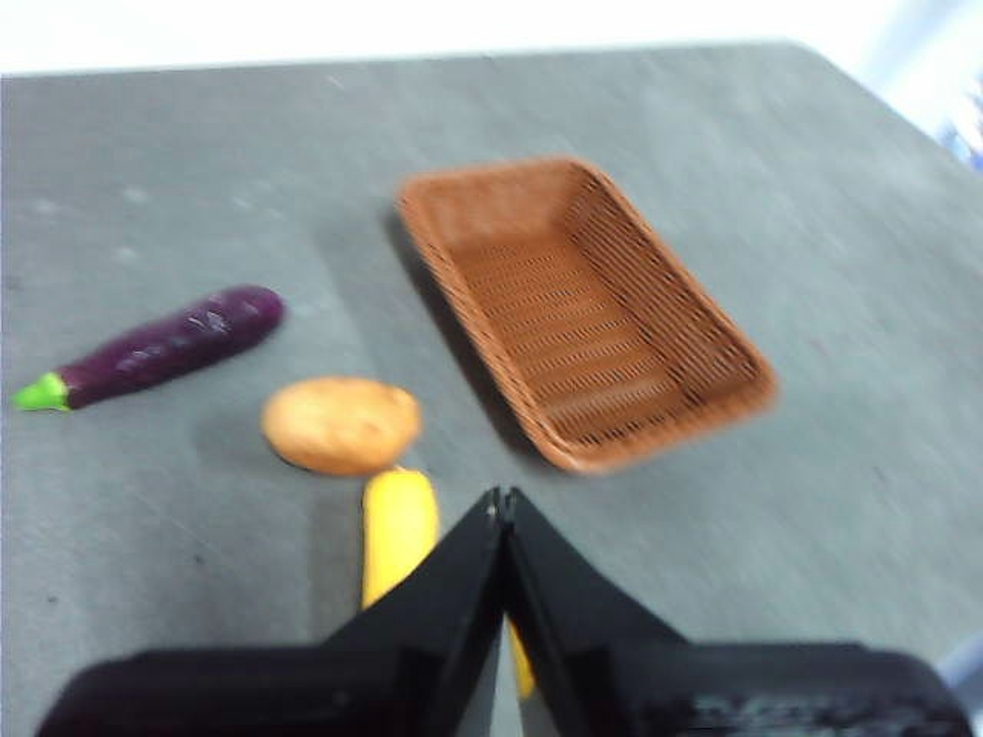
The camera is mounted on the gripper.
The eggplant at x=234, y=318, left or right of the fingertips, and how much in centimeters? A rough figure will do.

Left 18 centimeters

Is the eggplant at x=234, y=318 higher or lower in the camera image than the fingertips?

Higher

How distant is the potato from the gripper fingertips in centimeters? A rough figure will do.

Around 29 centimeters

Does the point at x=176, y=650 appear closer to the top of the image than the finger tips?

No

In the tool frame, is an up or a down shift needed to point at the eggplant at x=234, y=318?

Down

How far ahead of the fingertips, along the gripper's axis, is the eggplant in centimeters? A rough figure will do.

Around 34 centimeters

